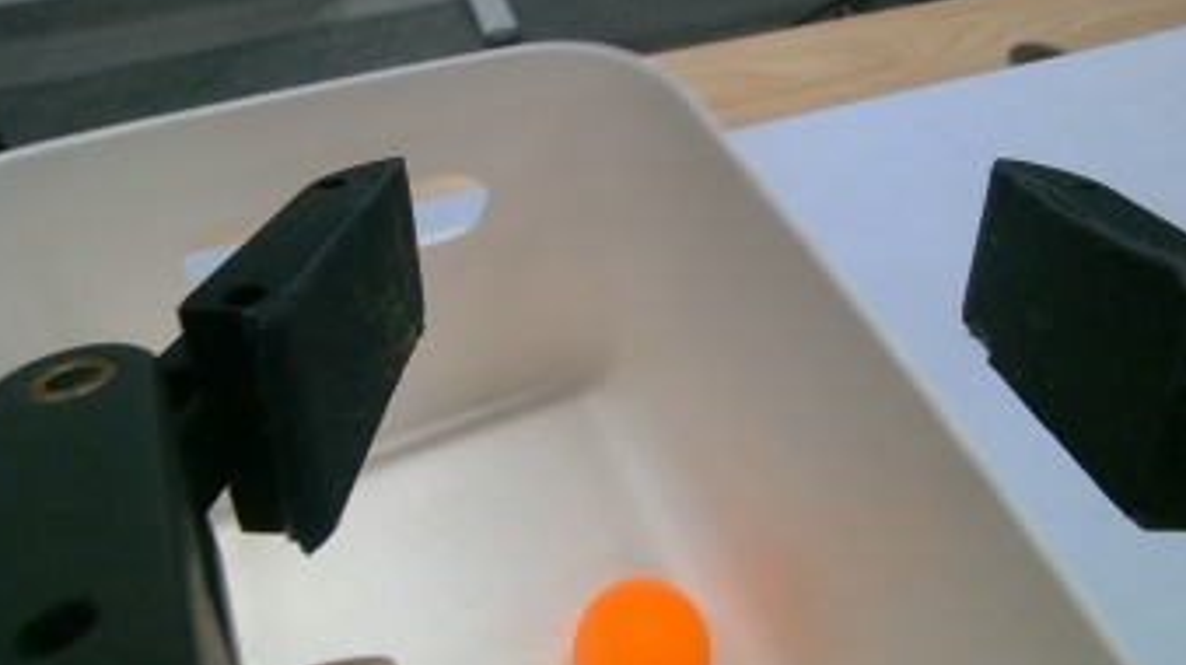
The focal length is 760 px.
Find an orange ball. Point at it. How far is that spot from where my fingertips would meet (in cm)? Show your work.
Where the fingertips would meet: at (679, 240), depth ≈ 10.8 cm
Orange ball: at (641, 638), depth ≈ 22.7 cm
Forward = object depth - fingertip depth = 22.7 - 10.8 = 11.9 cm
Right of the fingertips ≈ -0.6 cm
Down from the fingertips ≈ 11.4 cm
Total distance = sqrt(forward^2 + right^2 + down^2) = sqrt(11.9^2 + (-0.6)^2 + 11.4^2) = 16.5 cm
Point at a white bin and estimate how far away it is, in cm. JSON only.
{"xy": [816, 379], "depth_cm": 17.4}
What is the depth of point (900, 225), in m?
0.37
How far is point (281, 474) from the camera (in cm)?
7.6
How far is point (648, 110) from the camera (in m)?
0.20
